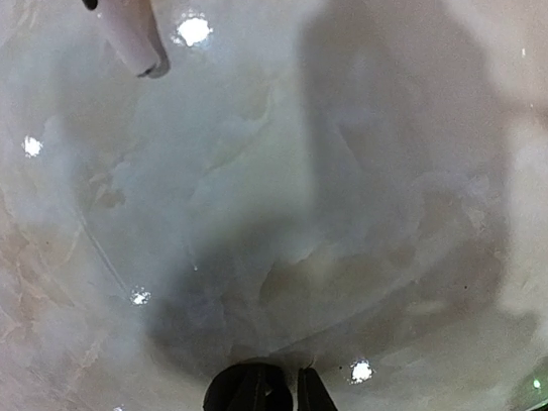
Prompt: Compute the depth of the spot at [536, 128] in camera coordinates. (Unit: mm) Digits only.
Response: 63

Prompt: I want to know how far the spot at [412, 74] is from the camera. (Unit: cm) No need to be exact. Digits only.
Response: 6

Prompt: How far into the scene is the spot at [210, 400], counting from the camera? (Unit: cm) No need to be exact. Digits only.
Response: 9

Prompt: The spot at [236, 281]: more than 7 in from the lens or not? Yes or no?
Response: no

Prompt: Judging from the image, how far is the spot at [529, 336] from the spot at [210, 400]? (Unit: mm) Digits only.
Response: 108

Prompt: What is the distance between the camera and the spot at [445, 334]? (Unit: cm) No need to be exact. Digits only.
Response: 9

